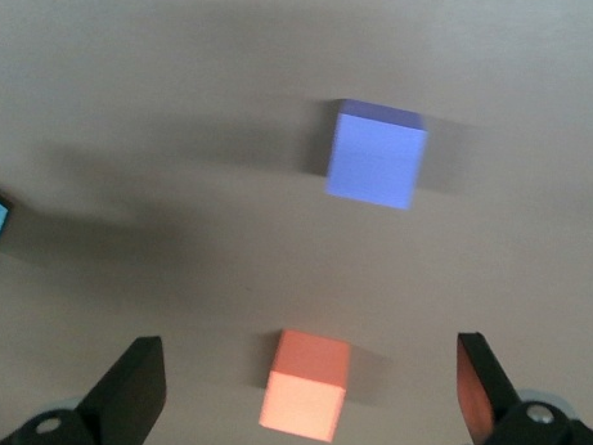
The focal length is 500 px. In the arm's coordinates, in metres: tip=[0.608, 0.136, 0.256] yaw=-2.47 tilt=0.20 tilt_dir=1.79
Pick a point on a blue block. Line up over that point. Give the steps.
Blue block: pixel (380, 142)
Spot straight below the gripper: (349, 170)
Offset right in the picture ≈ 0.021 m
Offset up in the picture ≈ 0.020 m
Picture right, in the arm's axes = (cos(yaw), sin(yaw)) = (cos(-2.47), sin(-2.47)) = (-0.783, -0.622)
Picture up, in the arm's axes = (-sin(yaw), cos(yaw)) = (0.622, -0.783)
Move = offset right × picture right + offset up × picture up = 0.021 × (-0.783, -0.622) + 0.020 × (0.622, -0.783) = (-0.004, -0.029) m
Goal = tip + move = (0.608, 0.136) + (-0.004, -0.029) = (0.604, 0.107) m
Distance to move = √((-0.004)² + (-0.029)²) = 0.029 m
Already lined up (within 0.02 m)? 0.029 ≥ 0.02, so no
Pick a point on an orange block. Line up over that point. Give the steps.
Orange block: pixel (310, 367)
Spot straight below the gripper: (349, 170)
Offset right in the picture ≈ -0.037 m
Offset up in the picture ≈ -0.193 m
Picture right, in the arm's axes = (cos(yaw), sin(yaw)) = (cos(-2.47), sin(-2.47)) = (-0.783, -0.622)
Picture up, in the arm's axes = (-sin(yaw), cos(yaw)) = (0.622, -0.783)
Move = offset right × picture right + offset up × picture up = -0.037 × (-0.783, -0.622) + (-0.193) × (0.622, -0.783) = (-0.091, 0.174) m
Goal = tip + move = (0.608, 0.136) + (-0.091, 0.174) = (0.517, 0.310) m
Distance to move = √((-0.091)² + 0.174²) = 0.196 m
Already lined up (within 0.02 m)? 0.196 ≥ 0.02, so no
